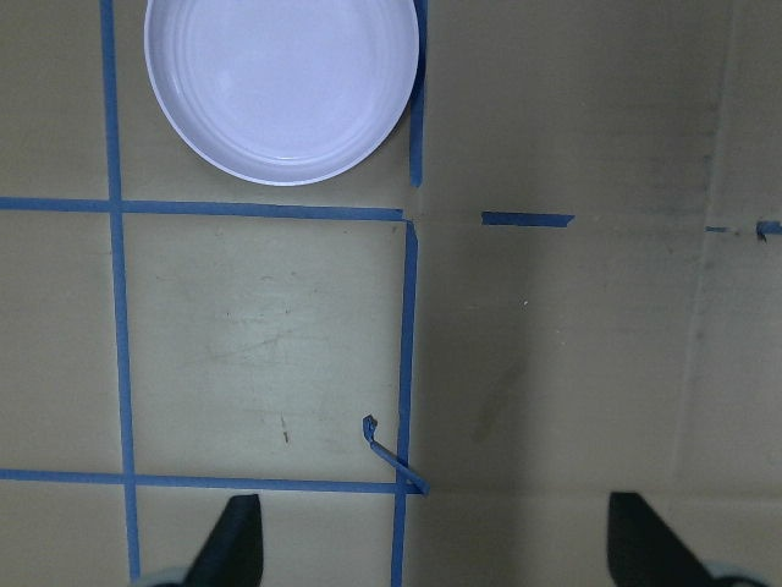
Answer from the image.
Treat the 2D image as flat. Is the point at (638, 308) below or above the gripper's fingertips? above
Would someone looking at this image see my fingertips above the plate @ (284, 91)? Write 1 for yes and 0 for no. 0
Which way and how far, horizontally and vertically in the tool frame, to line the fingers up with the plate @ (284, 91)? 0.100 metres left and 0.183 metres up
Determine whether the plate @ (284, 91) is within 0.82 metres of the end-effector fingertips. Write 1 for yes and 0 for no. 1
